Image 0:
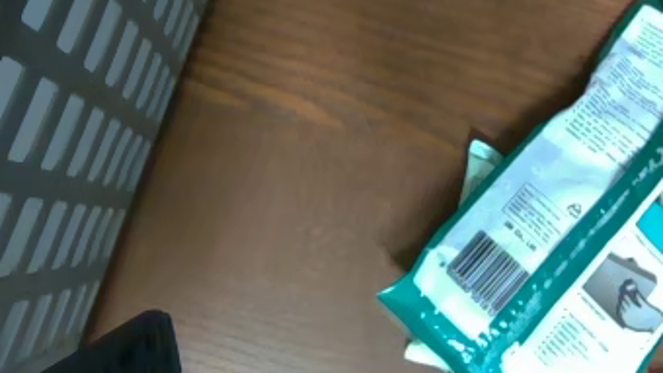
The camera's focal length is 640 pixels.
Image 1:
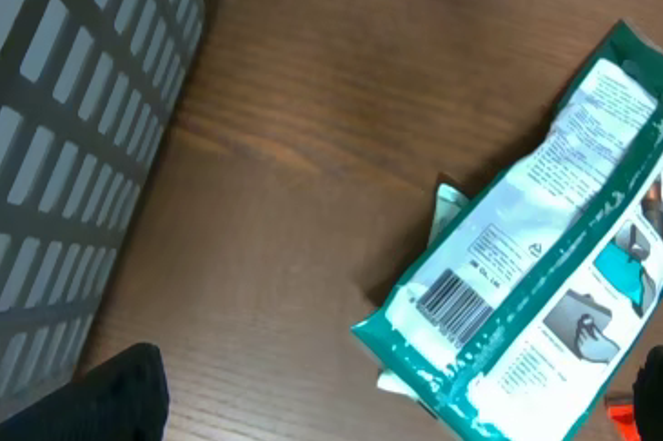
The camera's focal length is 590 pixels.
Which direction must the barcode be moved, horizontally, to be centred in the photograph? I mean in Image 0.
Left

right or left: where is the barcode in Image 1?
Right

